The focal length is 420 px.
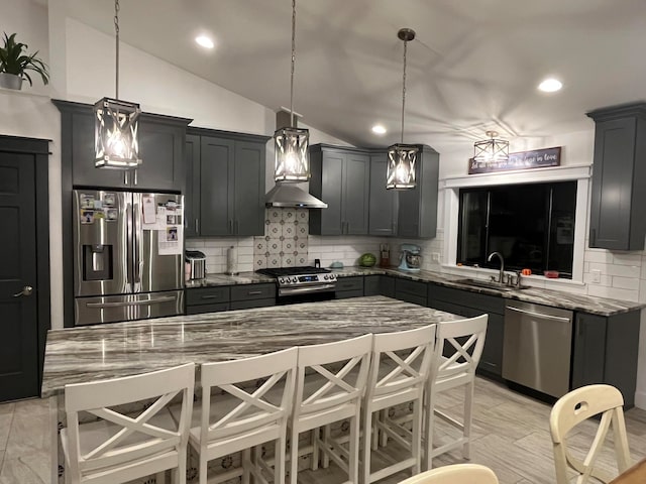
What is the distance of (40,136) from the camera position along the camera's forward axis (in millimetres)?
3500

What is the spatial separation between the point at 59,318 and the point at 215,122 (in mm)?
2431

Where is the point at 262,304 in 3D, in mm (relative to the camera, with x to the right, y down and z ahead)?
(-630, 651, 4449)

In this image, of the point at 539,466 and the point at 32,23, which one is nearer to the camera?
the point at 539,466

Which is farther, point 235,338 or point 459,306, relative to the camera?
point 459,306

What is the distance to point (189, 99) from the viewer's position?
4.45 metres

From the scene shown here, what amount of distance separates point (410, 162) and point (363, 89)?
1.60m

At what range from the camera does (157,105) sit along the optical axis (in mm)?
4266

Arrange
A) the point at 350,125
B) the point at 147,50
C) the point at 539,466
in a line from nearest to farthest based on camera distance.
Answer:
the point at 539,466 → the point at 147,50 → the point at 350,125

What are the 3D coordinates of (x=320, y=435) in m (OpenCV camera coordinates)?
(-0.02, 1.23, 2.70)

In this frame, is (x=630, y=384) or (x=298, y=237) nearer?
(x=630, y=384)

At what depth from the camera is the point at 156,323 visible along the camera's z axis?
2.55m

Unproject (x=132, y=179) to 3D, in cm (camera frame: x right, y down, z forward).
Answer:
(-167, -55, 372)

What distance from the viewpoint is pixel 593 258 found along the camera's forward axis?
384 cm

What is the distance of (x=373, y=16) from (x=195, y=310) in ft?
9.67

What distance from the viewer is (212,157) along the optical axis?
14.4ft

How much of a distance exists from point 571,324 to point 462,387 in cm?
109

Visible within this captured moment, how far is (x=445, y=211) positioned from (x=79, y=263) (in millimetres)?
3946

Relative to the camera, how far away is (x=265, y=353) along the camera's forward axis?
2049mm

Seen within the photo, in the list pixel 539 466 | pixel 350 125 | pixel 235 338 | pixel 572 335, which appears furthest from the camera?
pixel 350 125

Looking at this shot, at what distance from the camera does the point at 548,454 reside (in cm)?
289

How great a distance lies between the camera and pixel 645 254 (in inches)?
136

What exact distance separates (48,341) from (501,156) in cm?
392
